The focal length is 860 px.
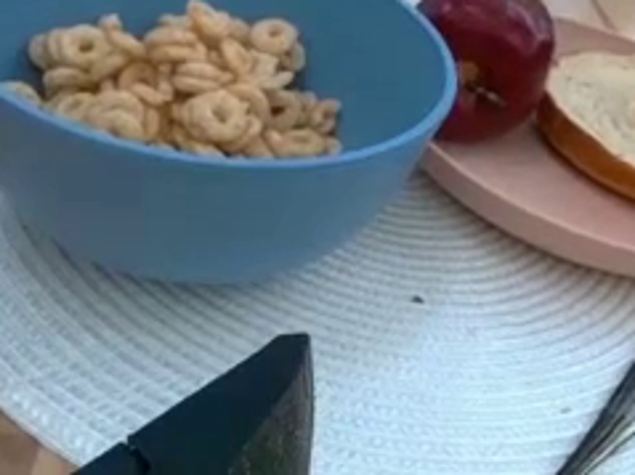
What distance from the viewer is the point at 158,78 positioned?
0.282 m

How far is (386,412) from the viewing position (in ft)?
0.818

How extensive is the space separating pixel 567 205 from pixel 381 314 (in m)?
0.106

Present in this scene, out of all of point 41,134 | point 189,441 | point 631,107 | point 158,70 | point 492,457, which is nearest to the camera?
point 189,441

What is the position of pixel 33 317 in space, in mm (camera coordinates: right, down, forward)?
(-80, 23, 255)

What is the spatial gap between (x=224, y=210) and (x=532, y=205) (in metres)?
0.157

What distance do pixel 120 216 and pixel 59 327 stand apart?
0.049m

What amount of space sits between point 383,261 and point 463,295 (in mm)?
30

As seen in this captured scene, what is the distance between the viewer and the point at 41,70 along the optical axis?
0.971 ft

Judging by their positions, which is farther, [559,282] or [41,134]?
[559,282]

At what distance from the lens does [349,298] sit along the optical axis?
28.3cm

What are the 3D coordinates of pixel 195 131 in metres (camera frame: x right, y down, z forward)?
(-0.037, -0.033, 0.270)

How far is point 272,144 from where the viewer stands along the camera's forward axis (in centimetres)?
28.4

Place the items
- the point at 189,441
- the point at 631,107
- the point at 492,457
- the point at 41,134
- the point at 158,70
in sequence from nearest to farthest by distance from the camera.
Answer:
the point at 189,441
the point at 41,134
the point at 492,457
the point at 158,70
the point at 631,107

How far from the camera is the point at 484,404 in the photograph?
0.257 m

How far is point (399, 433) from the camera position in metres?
0.244

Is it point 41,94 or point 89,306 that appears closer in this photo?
point 89,306

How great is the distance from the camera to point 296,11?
326mm

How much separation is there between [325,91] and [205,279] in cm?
11.3

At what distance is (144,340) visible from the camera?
255 mm

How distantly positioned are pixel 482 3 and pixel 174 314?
0.168m

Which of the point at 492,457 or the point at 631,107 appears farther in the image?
the point at 631,107

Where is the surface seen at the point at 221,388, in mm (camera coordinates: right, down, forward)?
(-9, 15, 89)
